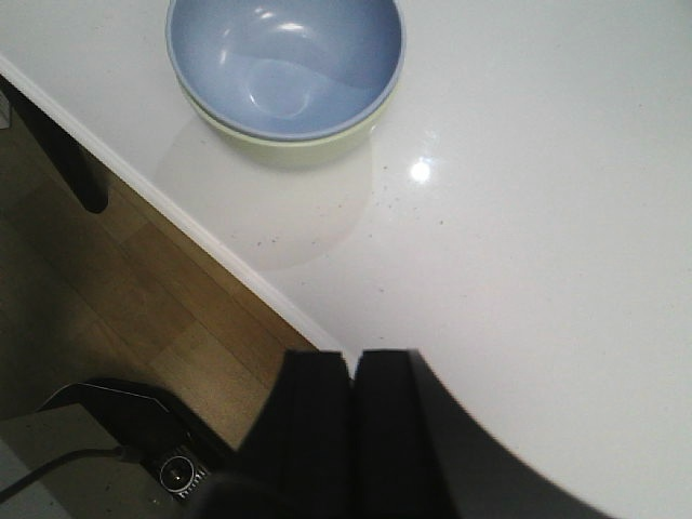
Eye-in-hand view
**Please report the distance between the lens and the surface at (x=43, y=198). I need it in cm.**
I'd say 128.3 centimeters.

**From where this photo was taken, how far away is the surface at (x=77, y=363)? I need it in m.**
The depth is 1.127 meters.

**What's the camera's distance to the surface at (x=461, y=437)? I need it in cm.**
About 8.3 centimeters.

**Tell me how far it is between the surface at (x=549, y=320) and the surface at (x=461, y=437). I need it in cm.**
Roughly 25.2 centimeters in a straight line.

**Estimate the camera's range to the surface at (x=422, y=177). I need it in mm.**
Close to 350 millimeters.

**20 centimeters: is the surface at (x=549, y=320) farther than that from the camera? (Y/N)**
Y.

